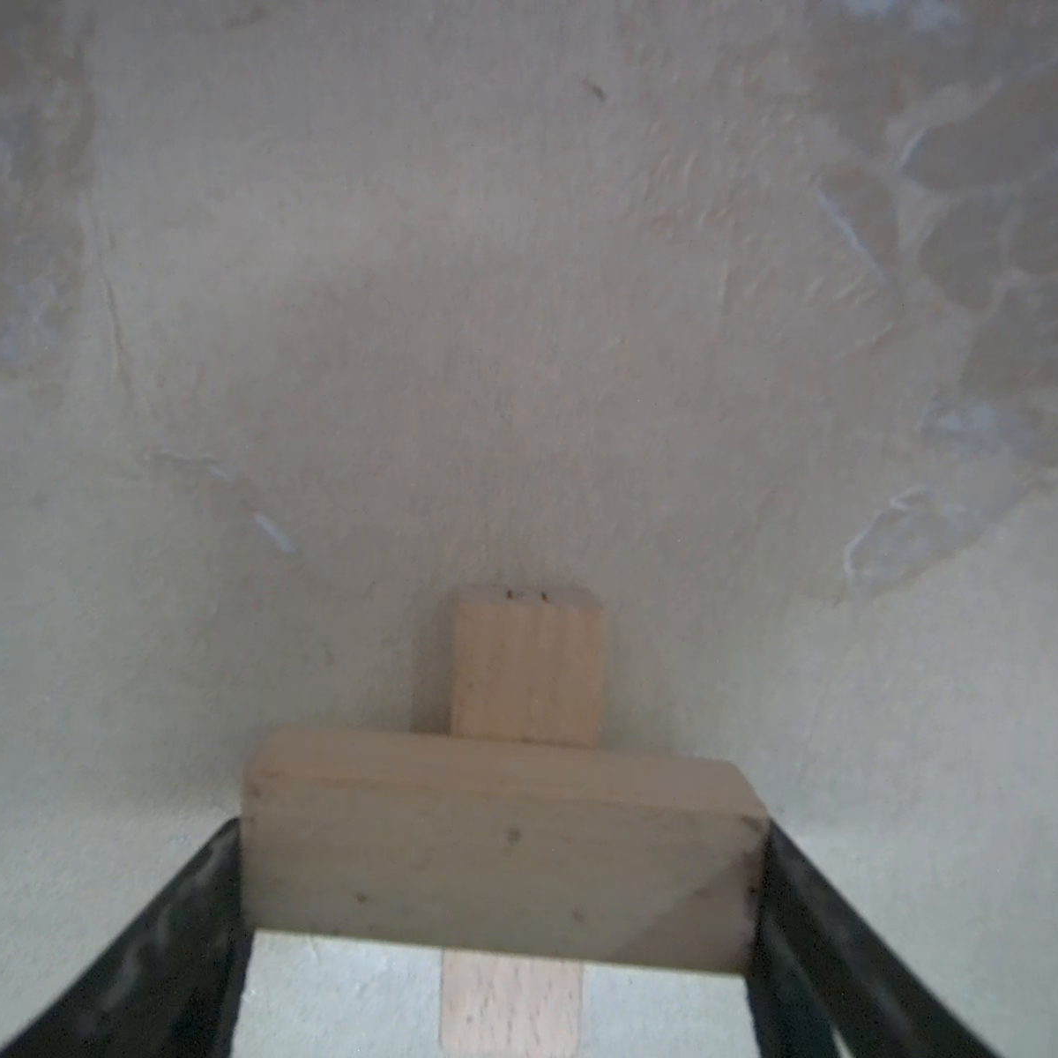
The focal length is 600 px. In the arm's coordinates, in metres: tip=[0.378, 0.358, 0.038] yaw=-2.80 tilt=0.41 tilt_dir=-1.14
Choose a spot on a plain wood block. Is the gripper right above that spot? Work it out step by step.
Plain wood block: at (499, 852)
Spot straight below the gripper: (486, 860)
Offset right in the image ≈ 0.003 m
Offset up in the image ≈ 0.008 m
Image right, in the arm's axes = (cos(yaw), sin(yaw)) = (cos(-2.80), sin(-2.80)) = (-0.942, -0.335)
Image up, in the arm's axes = (-sin(yaw), cos(yaw)) = (0.335, -0.942)
Move = offset right * image right + offset up * image up = 0.003 * (-0.942, -0.335) + 0.008 * (0.335, -0.942) = (0.000, -0.009) m
New position = tip + move = (0.378, 0.358) + (0.000, -0.009) = (0.378, 0.349) m
Length of the move = sqrt(0.000^2 + (-0.009)^2) = 0.009 m
Lined up (within 0.02 m)? 0.009 < 0.02, so yes
